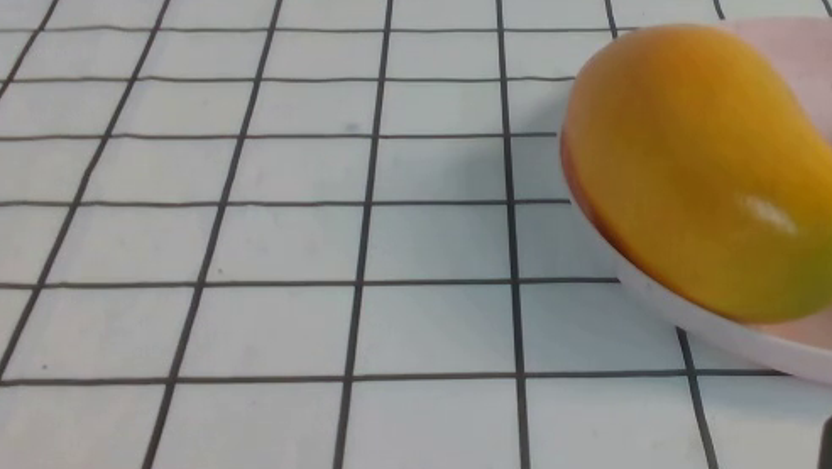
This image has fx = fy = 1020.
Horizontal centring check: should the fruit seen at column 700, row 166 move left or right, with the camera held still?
left

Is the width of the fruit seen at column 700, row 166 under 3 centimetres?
no

